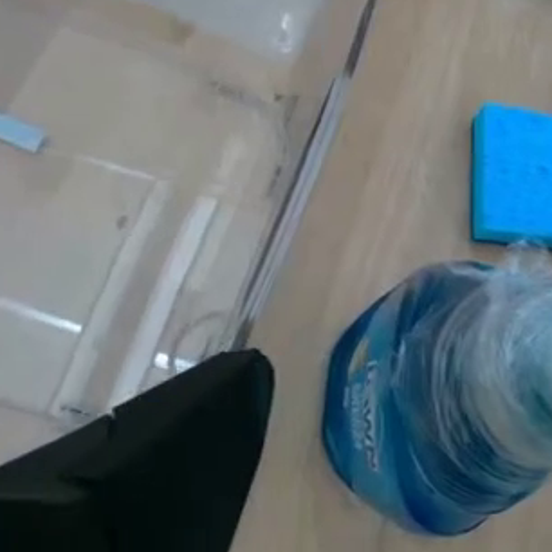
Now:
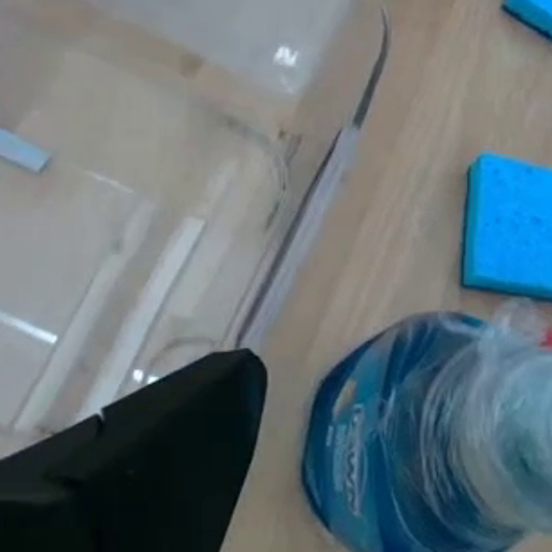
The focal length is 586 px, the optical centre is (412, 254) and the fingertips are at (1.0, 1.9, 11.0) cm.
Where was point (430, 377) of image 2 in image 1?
[440, 322]
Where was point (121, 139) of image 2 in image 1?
[115, 113]
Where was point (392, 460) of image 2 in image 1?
[407, 412]
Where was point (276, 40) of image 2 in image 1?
[268, 2]
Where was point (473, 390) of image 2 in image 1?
[483, 329]
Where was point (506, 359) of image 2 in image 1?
[516, 296]
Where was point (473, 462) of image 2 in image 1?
[487, 403]
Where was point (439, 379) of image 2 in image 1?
[449, 324]
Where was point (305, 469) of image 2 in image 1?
[325, 433]
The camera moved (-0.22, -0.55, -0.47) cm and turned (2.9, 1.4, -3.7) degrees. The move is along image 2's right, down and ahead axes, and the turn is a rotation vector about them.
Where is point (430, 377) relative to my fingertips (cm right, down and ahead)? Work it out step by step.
Same point in image 1: (440, 322)
Lens distortion: small
Without the rotation = (440, 322) rotated by (-2.9, -1.4, 3.7) degrees = (420, 353)
Parallax in y = 353 - 377 = -24 px
Pixels from centre = 353 - 254 = 99 px
Depth = (focal length * move down - pixels from centre * move ahead) / parallax = (586 * (-0.55) - 99 * (-0.47)) / (-24) = (-322.3 - (-46.53)) / (-24) = -275.77 / (-24) = 11.5 cm
Right of the camera = (x - centre x) * depth / focal length = (430 - 412) * 11.5 / 586 = 0.4 cm
Down from the camera = (y - centre y) * depth / focal length = (377 - 254) * 11.5 / 586 = 2.4 cm
From the fingertips = (right, down, depth) - fingertips = (0.4, 2.4, 11.5) - (1.0, 1.9, 11.0) = (-0.6, 0.5, 0.5) cm
Would closing now pinch that exact spot? yes
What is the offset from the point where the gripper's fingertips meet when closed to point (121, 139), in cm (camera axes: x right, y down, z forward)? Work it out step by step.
Same point in image 1: (115, 113)
Lens distortion: small
Without the rotation = (115, 113) rotated by (-2.9, -1.4, 3.7) degrees = (109, 123)
Parallax in y = 123 - 139 = -16 px
Pixels from centre = 123 - 254 = -131 px
Depth = (focal length * move down - pixels from centre * move ahead) / parallax = (586 * (-0.55) - (-131) * (-0.47)) / (-16) = (-322.3 - 61.57) / (-16) = -383.87 / (-16) = 24.0 cm
Right of the camera = (x - centre x) * depth / focal length = (121 - 412) * 24.0 / 586 = -11.9 cm
Down from the camera = (y - centre y) * depth / focal length = (139 - 254) * 24.0 / 586 = -4.7 cm
From the fingertips = (right, down, depth) - fingertips = (-11.9, -4.7, 24.0) - (1.0, 1.9, 11.0) = (-12.9, -6.6, 13.0) cm
Would closing now pinch that exact spot? no
